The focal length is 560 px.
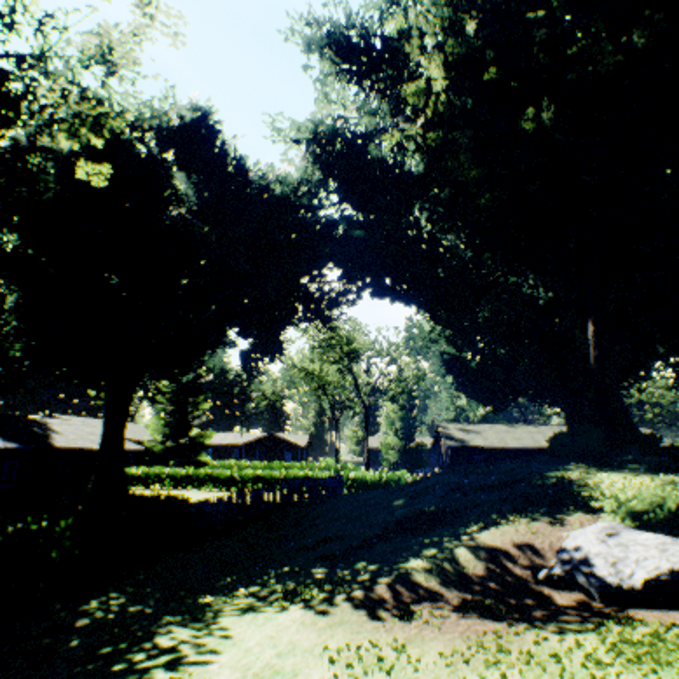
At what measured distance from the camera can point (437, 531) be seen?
15608 mm

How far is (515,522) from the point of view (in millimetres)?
14417

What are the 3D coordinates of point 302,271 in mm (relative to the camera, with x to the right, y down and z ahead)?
(-2264, -4495, 36416)

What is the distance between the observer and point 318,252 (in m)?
34.3

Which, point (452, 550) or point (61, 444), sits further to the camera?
point (61, 444)

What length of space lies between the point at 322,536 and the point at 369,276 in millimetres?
13676

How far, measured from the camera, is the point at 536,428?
5529 centimetres

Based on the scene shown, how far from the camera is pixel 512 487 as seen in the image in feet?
62.1

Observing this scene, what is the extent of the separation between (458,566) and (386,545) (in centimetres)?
295

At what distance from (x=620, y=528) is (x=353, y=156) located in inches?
936

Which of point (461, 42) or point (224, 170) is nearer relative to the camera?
point (461, 42)

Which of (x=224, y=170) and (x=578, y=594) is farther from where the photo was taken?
(x=224, y=170)

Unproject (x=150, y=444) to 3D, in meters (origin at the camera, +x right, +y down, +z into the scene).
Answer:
(-22.33, 12.41, 68.96)

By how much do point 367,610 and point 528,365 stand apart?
35.8 m

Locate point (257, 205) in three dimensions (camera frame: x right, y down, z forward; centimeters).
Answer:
(-488, -824, 3407)

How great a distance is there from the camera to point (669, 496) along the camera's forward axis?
517 inches

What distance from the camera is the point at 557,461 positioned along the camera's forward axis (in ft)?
72.6

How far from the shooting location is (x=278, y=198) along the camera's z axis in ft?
116

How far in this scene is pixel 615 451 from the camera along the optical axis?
23.1m

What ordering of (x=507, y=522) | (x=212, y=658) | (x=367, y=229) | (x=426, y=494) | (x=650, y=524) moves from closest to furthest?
(x=212, y=658) → (x=650, y=524) → (x=507, y=522) → (x=426, y=494) → (x=367, y=229)

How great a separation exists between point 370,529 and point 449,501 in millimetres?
2940

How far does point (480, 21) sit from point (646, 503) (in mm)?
22580

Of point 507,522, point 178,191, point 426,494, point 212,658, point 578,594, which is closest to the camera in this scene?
point 212,658
